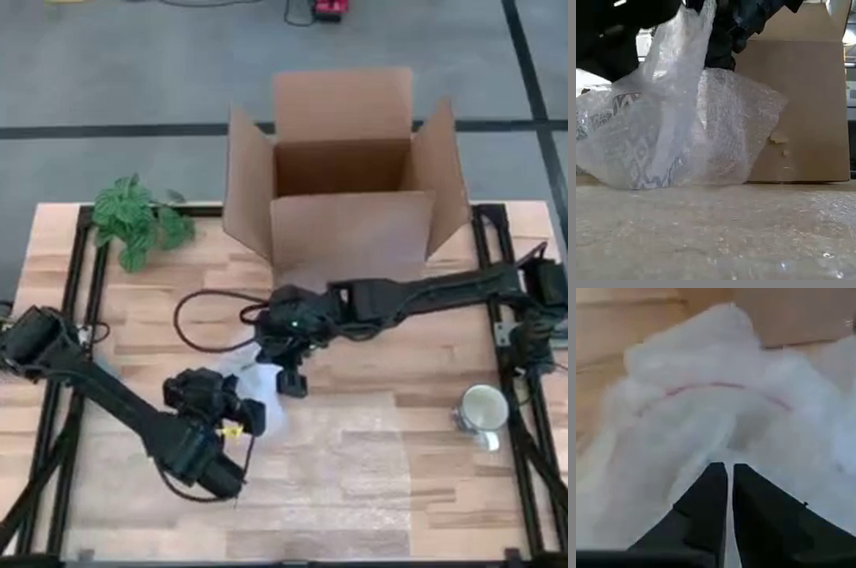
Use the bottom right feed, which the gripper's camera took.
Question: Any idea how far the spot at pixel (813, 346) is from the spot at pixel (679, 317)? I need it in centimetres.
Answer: about 12.8 centimetres

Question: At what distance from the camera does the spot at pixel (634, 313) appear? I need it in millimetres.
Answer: about 309 millimetres

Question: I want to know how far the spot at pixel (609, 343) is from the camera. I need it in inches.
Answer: about 11.2 inches

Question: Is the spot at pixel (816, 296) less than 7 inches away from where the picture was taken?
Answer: no

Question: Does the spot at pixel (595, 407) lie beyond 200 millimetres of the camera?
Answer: yes

